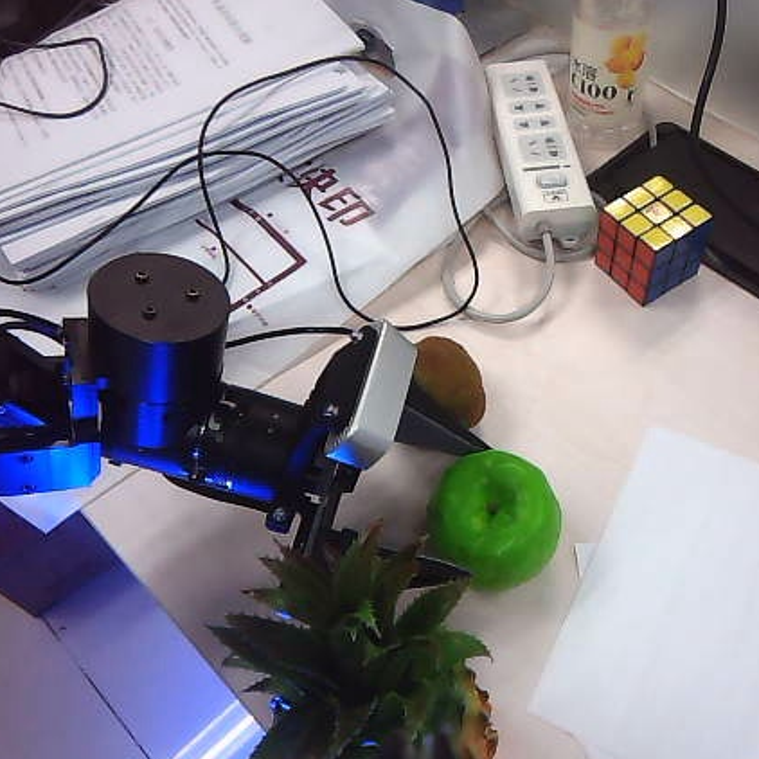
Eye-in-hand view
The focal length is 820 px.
1. With y measured upward from the image's bottom edge, which of the white power strip at pixel (545, 180) or the apple at pixel (493, 508) comes first when sorting by y descending?
a) the apple
b) the white power strip
b
2. To grab the coloured cube at pixel (653, 229) from the side while staying clear of the pineapple at pixel (358, 669), approach from its left or right side, camera's view?
a) right
b) left
a
3. If a cloth is pulled across the picture starting from the left edge, which gets covered first: the white power strip at pixel (545, 180) or the pineapple at pixel (358, 669)?
a) the white power strip
b) the pineapple
b
4. Which side of the coloured cube at pixel (653, 229), left or right, should a spoon go if it must sit between the coloured cube at pixel (653, 229) and the apple at pixel (493, 508) in the picture?
a) right
b) left
b
5. A curtain is raised over the photo from its bottom edge. Which of the pineapple at pixel (358, 669) or the apple at pixel (493, 508) gets covered first?
a) the pineapple
b) the apple
a
